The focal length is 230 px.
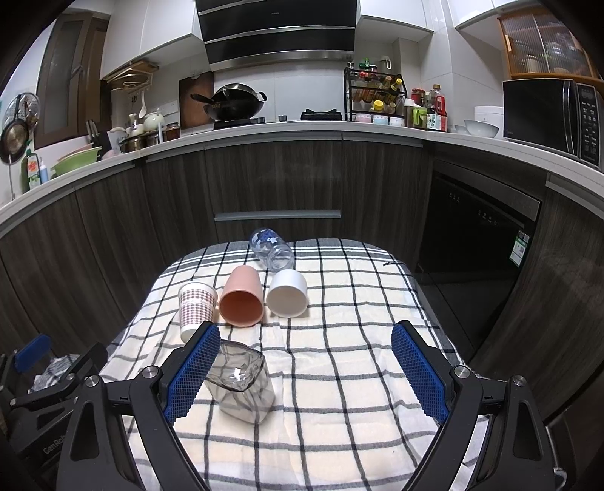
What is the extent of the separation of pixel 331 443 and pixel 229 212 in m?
0.989

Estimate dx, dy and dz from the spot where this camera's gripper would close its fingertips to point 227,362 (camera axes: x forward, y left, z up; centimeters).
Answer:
(7.3, 7.7, -6.4)

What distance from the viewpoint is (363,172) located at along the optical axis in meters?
0.900

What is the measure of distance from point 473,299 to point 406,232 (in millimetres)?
498

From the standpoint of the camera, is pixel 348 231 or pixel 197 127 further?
pixel 197 127

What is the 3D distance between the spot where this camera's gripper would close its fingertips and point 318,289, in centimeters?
32.2

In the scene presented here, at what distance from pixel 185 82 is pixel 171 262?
4.004 feet

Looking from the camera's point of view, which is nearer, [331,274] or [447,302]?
[331,274]

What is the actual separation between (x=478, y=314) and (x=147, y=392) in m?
0.794

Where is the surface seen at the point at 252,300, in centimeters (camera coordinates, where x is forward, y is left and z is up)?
(37.9, 8.9, -6.8)

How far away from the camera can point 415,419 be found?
0.639ft

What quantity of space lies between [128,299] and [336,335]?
1005mm

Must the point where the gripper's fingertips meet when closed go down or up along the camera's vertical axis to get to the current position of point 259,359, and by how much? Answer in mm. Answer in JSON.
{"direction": "down", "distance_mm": 62}

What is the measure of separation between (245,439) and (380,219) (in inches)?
38.42

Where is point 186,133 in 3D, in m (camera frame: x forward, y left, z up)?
(1.270, 0.813, 0.860)

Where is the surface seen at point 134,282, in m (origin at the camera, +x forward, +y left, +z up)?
(0.895, 0.819, -0.111)

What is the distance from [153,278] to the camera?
105.6 centimetres

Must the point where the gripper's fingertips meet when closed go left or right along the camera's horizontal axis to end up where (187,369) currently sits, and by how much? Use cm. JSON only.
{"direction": "left", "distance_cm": 4.6}

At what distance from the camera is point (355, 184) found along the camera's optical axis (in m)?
0.930

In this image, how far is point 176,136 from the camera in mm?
1198

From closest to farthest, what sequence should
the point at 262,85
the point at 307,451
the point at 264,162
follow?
1. the point at 307,451
2. the point at 264,162
3. the point at 262,85

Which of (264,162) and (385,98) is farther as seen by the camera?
(385,98)

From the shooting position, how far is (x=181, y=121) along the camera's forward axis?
4.018ft

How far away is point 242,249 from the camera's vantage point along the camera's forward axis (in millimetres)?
606

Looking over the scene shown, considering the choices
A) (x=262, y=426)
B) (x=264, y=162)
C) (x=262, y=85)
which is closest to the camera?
(x=262, y=426)

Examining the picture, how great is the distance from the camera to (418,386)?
0.246 ft

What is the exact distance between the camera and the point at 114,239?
2.466ft
